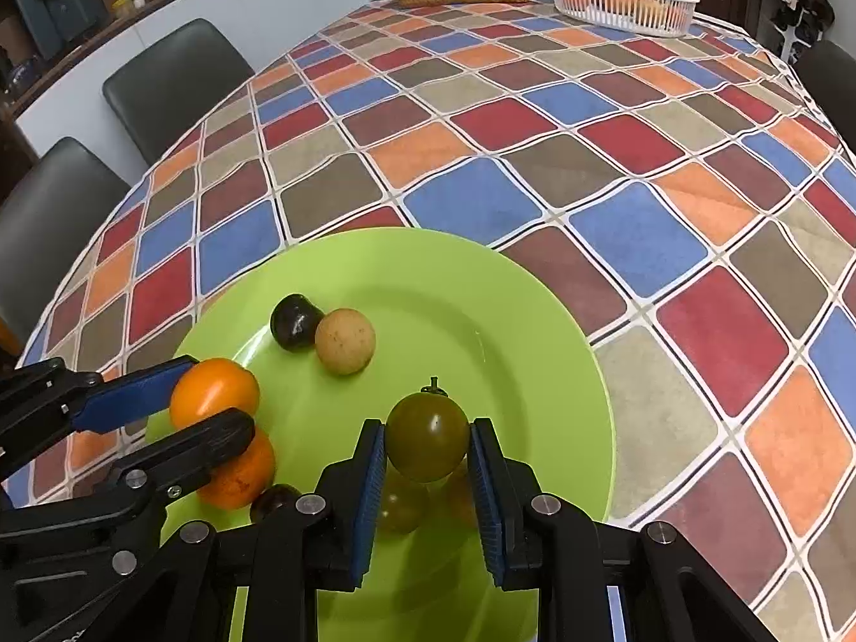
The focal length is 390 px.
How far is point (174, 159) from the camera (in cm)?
38.8
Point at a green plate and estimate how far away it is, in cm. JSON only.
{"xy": [450, 309], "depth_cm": 18.1}
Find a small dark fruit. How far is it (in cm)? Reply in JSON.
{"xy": [294, 321], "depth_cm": 17.7}
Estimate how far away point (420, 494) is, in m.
0.131
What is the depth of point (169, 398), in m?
0.130
